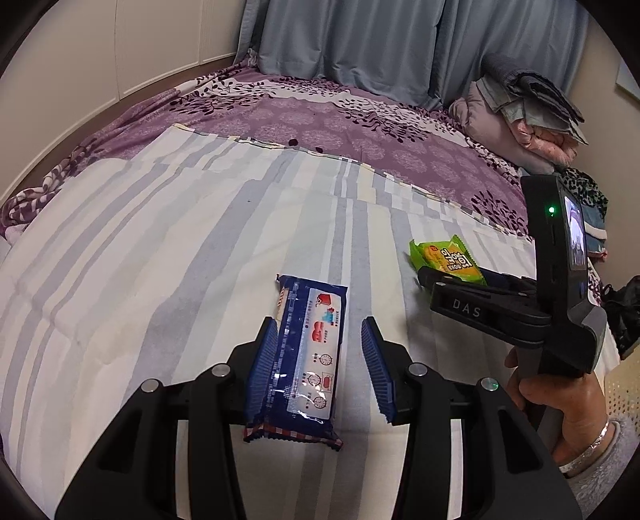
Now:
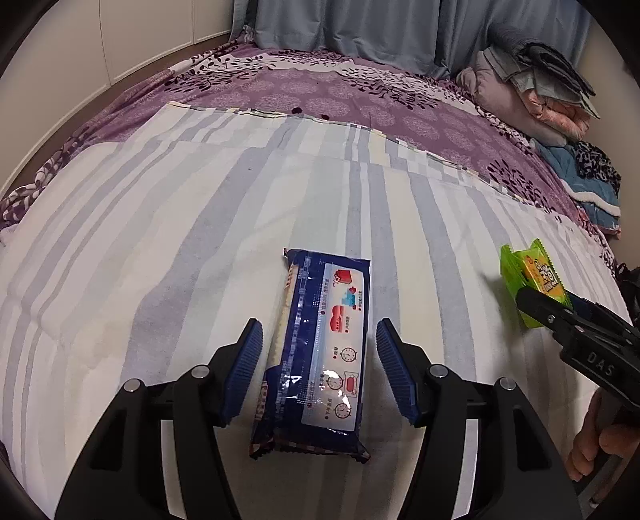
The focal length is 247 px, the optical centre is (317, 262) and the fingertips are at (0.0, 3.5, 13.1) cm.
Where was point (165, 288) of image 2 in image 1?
[177, 299]
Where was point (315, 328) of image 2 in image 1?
[300, 338]
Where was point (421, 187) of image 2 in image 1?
[400, 222]
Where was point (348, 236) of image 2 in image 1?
[331, 265]
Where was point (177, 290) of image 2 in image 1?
[187, 301]
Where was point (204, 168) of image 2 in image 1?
[209, 196]
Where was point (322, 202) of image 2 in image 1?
[311, 235]
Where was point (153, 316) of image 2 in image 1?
[166, 321]
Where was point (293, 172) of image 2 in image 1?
[287, 206]
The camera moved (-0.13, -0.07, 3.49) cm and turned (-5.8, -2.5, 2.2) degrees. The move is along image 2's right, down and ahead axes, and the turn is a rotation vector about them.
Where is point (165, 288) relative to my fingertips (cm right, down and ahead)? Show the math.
Match in image 1: (177, 299)
Lens distortion: too large to triangulate
Estimated depth ≈ 13.5 cm
Right of the camera ≈ -9.7 cm
Down from the camera ≈ 1.6 cm
From the fingertips = (right, down, depth) - fingertips = (-9.7, 1.6, 13.5) - (0.0, 3.5, 13.1) = (-9.7, -1.9, 0.4) cm
Is that point where the fingertips would close? no
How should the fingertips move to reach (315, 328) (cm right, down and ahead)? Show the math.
Match in image 1: (300, 338)
Lens distortion: too large to triangulate
Estimated depth ≈ 11.4 cm
Right of the camera = (x - centre x) × depth / focal length = (315 - 317) × 11.4 / 247 = -0.1 cm
Down from the camera = (y - centre y) × depth / focal length = (328 - 262) × 11.4 / 247 = 3.0 cm
From the fingertips = (right, down, depth) - fingertips = (-0.1, 3.0, 11.4) - (0.0, 3.5, 13.1) = (-0.1, -0.5, -1.7) cm
Is that point where the fingertips would close? yes
